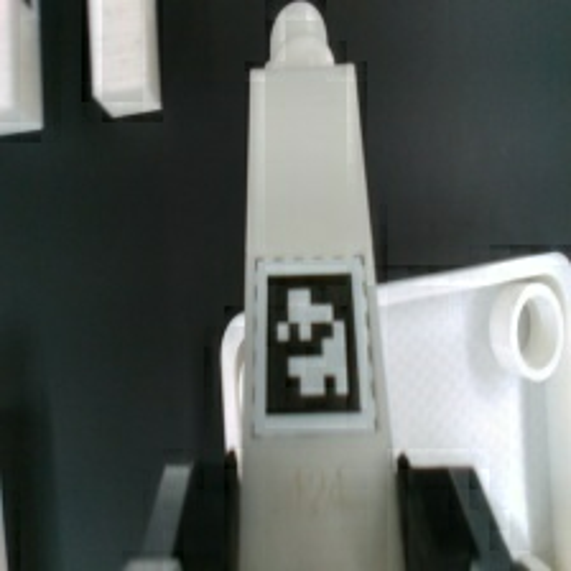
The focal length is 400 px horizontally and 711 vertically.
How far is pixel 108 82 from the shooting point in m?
0.228

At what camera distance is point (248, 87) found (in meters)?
0.263

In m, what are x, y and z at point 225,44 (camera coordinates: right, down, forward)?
(-0.042, -0.086, 0.262)

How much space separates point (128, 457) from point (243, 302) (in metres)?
0.091

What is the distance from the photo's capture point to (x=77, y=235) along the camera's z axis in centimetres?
25.6

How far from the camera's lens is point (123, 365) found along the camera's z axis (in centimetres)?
25.7

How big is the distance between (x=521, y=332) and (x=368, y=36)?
0.482ft

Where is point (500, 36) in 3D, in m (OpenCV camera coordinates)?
(0.142, -0.092, 0.272)

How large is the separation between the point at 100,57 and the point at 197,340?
0.356ft

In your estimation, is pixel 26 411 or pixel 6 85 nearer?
pixel 6 85

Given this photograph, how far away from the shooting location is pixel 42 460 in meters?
0.254

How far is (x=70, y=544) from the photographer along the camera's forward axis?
25.5 centimetres

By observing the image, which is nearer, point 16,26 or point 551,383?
point 16,26

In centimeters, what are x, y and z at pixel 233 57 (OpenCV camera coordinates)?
(-3.7, -8.2, 26.2)

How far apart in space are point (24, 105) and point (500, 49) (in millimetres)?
300

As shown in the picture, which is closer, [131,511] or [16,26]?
[16,26]

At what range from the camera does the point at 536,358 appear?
0.826ft

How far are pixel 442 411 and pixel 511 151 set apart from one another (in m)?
0.108

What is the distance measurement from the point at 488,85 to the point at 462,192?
4.4 centimetres

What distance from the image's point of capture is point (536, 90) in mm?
272

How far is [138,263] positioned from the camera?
0.847ft
